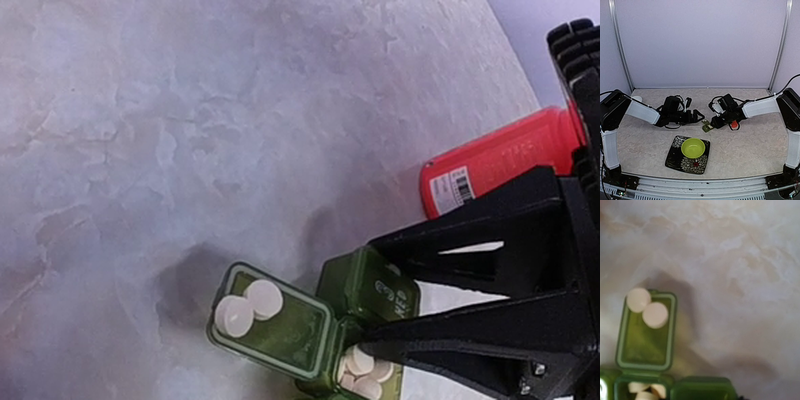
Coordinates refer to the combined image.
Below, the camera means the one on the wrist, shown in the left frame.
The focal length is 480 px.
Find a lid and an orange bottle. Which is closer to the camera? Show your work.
Lid: pixel (277, 330), depth ~ 14.6 cm
Orange bottle: pixel (495, 161), depth ~ 22.9 cm
Comparison: 14.6 < 22.9
Closer: lid
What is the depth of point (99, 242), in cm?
13.6
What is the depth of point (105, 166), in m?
0.145
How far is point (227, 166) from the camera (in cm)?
18.0
